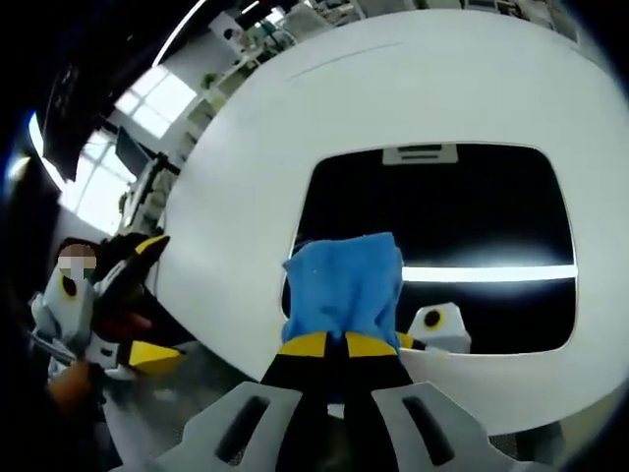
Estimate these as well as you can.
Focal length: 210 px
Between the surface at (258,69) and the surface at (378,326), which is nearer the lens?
the surface at (378,326)
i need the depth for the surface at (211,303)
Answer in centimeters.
around 22.3 cm
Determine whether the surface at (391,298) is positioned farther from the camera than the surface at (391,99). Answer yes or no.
no
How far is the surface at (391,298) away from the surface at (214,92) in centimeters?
around 407.6 cm
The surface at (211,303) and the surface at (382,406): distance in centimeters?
around 23.8 cm
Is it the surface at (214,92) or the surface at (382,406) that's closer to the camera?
the surface at (382,406)
